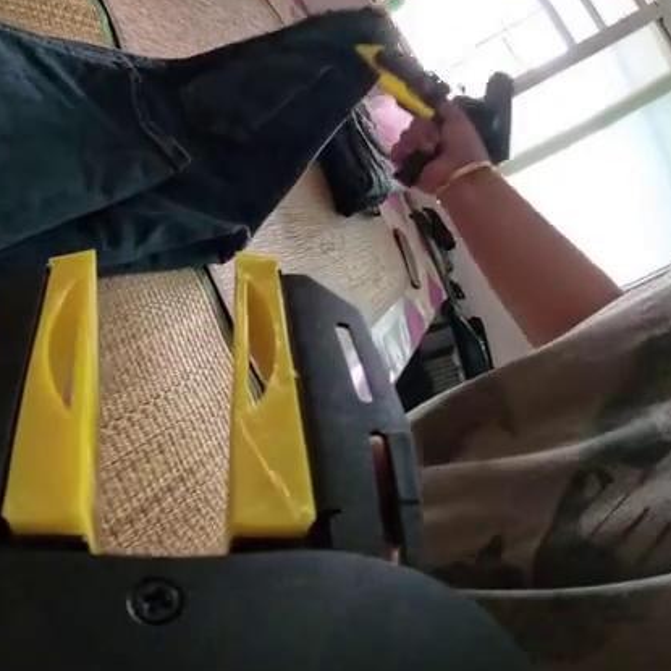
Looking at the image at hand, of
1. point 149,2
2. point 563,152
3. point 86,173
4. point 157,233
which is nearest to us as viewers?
point 86,173

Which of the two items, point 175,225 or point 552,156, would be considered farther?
point 552,156

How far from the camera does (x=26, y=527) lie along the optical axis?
56mm

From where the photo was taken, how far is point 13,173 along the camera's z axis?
260mm

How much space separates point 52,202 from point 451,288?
1800 mm

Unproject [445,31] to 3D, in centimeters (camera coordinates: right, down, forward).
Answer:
(62.3, -135.9, 188.2)

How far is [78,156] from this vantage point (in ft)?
1.067

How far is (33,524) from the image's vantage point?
0.185 ft

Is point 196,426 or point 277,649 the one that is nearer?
point 277,649

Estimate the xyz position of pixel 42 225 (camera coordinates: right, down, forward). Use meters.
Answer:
(-0.215, -0.079, 0.283)

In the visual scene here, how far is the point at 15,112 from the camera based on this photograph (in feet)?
0.879

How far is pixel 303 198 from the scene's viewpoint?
0.899 meters

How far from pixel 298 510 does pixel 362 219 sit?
47.31 inches

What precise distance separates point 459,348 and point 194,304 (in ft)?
5.307

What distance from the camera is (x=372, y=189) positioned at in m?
1.038

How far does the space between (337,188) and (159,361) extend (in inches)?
30.03

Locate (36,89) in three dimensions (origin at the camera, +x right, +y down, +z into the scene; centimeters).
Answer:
(-24.7, -21.2, 29.2)

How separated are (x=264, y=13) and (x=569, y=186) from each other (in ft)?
5.127

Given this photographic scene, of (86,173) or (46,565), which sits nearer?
(46,565)

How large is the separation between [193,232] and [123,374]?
17.1cm

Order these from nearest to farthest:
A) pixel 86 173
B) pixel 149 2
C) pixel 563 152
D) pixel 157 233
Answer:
pixel 86 173, pixel 157 233, pixel 149 2, pixel 563 152

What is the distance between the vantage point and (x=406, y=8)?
186.9 centimetres

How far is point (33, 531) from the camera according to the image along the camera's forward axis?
0.185 ft
